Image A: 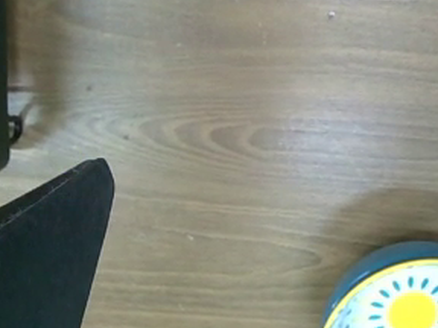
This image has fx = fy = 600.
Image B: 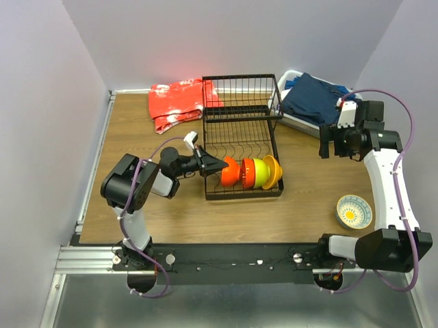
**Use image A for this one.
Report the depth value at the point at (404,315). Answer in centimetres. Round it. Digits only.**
37

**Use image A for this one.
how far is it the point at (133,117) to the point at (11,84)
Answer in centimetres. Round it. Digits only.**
7

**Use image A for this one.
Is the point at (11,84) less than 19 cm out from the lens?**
No

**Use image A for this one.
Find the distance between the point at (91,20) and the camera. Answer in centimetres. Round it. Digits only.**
34

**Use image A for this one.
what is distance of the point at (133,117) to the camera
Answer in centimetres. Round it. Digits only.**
36

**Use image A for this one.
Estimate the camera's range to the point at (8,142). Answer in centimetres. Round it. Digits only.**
35

